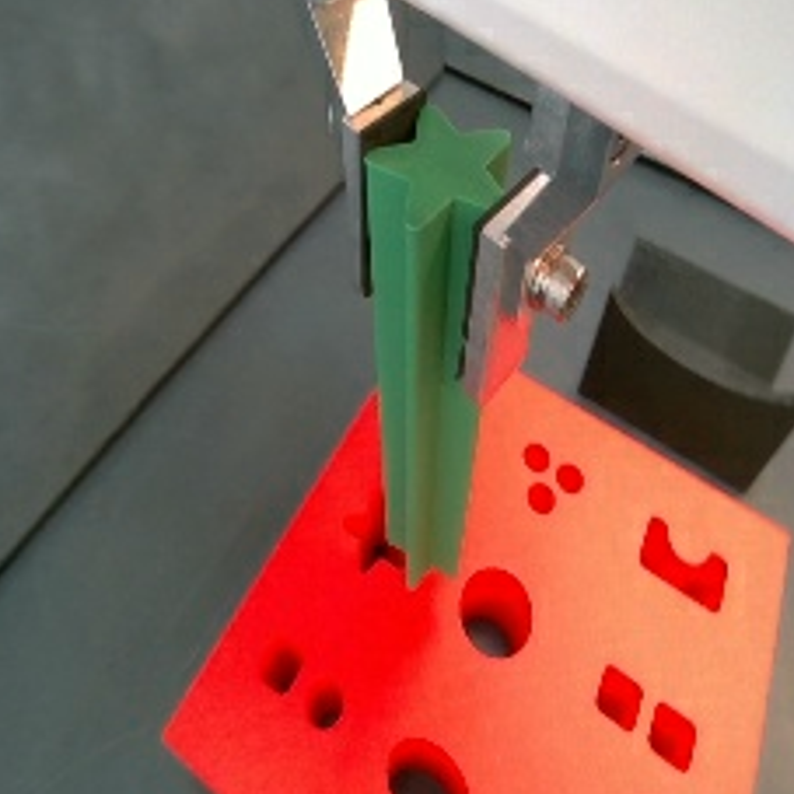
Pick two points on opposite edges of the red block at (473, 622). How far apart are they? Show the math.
Physical span ≈ 26.1 cm
Edges: (236, 622), (774, 622)
Span in pixels = 774 − 236 = 538 px
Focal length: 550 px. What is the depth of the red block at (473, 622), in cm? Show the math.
Distance from the camera = focal length × physical span / span in pixels = 550 × 26.1 / 538 = 26.7 cm
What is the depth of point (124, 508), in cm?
34.3
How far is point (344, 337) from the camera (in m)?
0.410
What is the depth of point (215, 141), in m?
0.407
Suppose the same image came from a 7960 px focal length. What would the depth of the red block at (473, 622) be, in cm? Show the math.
Distance from the camera = focal length × physical span / span in pixels = 7960 × 26.1 / 538 = 386.2 cm
